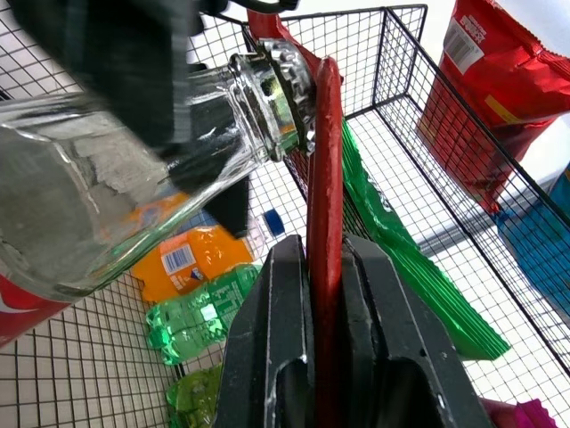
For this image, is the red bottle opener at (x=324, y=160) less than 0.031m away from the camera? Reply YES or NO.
NO

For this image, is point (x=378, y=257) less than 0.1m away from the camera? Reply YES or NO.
YES

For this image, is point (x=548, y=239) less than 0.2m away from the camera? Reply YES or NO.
NO

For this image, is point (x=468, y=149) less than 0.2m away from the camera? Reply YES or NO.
NO

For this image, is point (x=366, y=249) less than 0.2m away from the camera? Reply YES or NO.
YES

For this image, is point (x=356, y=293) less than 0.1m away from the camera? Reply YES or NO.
YES

